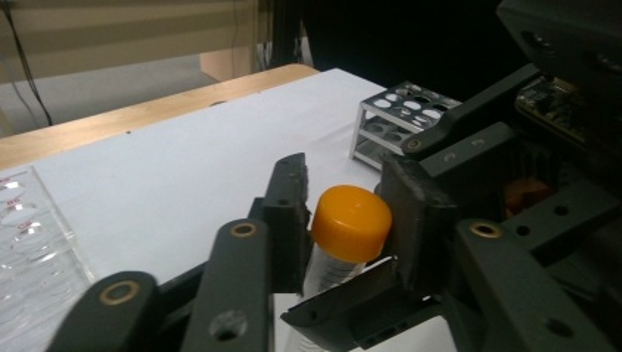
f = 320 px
How far into the scene is the orange cap at pixel (351, 222), counting from the camera (m)? No need to be exact. Answer: The estimated depth of the orange cap at pixel (351, 222) from the camera is 0.09 m.
0.04 m of clearance, enough for the orange cap at pixel (351, 222)? Answer: Yes.
